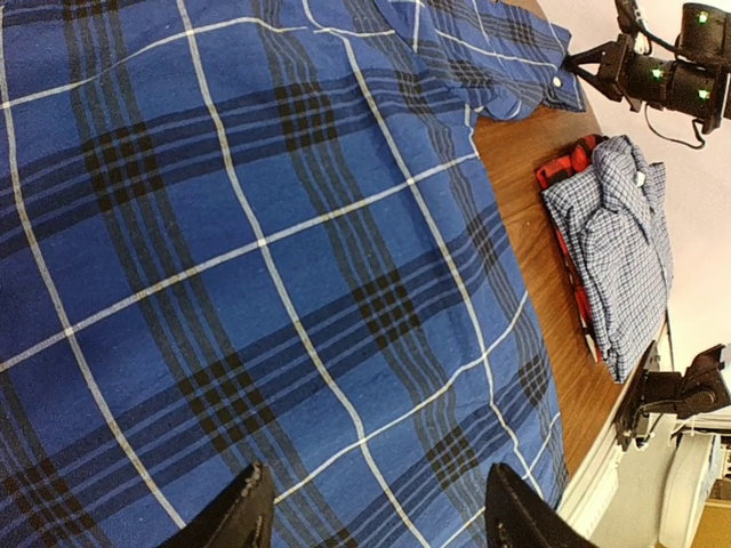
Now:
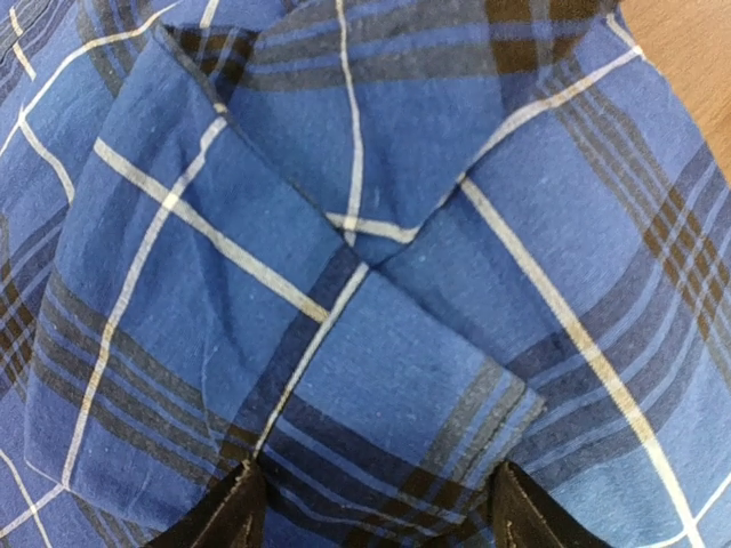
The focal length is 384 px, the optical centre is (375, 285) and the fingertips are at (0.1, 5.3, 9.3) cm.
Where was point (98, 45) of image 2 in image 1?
[259, 22]
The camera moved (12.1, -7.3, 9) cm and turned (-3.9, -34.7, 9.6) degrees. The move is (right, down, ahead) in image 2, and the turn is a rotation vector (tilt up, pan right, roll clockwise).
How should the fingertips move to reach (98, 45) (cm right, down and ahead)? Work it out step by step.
Match in image 1: (259, 22)
Lens distortion: too large to triangulate
Estimated depth ~ 9.1 cm
Right of the camera ~ -9.5 cm
Down from the camera ~ -8.3 cm
Offset = (right, down, depth) - fingertips = (-9.5, -8.3, 9.1) - (0.1, 5.3, 9.3) = (-9.6, -13.6, -0.2) cm
Between the fingers? no
